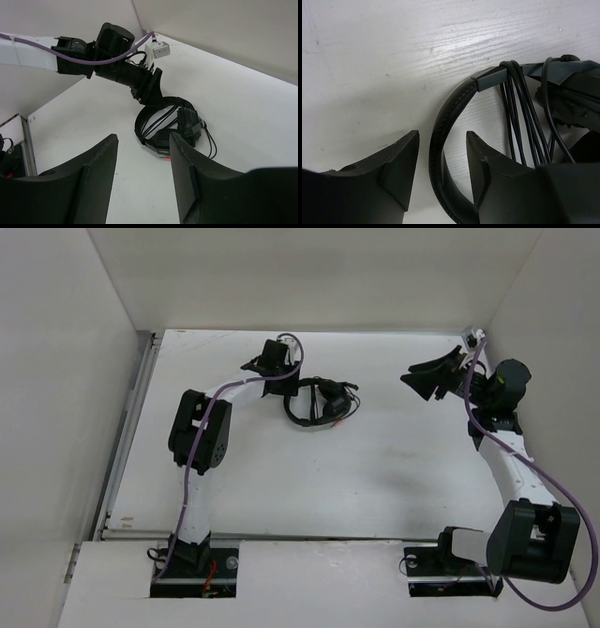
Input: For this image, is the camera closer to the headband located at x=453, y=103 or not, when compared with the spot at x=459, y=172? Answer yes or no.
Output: Yes
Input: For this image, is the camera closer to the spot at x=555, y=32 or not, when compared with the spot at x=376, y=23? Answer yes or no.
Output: No
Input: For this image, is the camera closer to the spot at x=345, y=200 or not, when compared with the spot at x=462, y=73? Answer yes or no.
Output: Yes
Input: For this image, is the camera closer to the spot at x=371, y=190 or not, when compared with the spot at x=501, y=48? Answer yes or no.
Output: Yes
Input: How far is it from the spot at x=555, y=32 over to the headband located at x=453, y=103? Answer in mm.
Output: 130 millimetres
